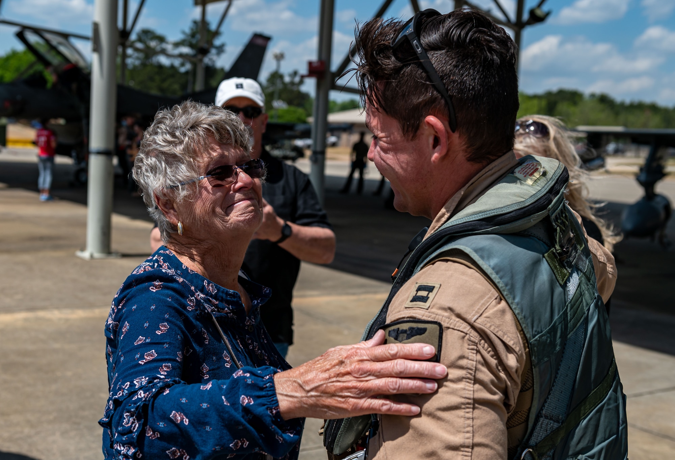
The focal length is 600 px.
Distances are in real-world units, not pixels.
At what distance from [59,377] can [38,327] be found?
1229 mm

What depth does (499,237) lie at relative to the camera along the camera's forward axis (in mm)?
1133

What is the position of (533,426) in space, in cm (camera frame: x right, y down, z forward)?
(37, 37, 113)

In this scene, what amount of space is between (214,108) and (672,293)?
8.79 meters

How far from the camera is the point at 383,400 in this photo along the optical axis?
3.65 ft

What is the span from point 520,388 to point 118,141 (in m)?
19.5

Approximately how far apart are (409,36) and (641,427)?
3987 mm

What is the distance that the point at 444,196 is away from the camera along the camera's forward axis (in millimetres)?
1341

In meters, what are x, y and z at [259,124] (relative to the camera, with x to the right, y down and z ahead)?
(-0.43, -0.58, 3.28)

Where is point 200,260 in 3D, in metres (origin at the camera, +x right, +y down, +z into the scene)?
(-0.43, 0.10, 1.86)

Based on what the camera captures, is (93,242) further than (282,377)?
Yes

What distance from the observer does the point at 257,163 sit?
6.57ft

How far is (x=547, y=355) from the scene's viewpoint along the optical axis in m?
1.11

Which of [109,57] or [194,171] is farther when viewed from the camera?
[109,57]

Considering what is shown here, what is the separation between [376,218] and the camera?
15648 mm

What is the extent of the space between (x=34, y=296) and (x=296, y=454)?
5.51 m

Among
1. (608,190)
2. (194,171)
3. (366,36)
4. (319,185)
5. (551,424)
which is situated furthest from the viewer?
(608,190)

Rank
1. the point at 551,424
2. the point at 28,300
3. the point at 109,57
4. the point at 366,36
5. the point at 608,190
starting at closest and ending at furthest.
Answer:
the point at 551,424
the point at 366,36
the point at 28,300
the point at 109,57
the point at 608,190

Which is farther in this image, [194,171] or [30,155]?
[30,155]

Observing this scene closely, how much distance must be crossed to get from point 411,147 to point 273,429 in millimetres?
678

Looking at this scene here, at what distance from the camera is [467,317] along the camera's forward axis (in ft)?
3.43

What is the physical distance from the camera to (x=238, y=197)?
1890mm

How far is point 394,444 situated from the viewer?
107 centimetres
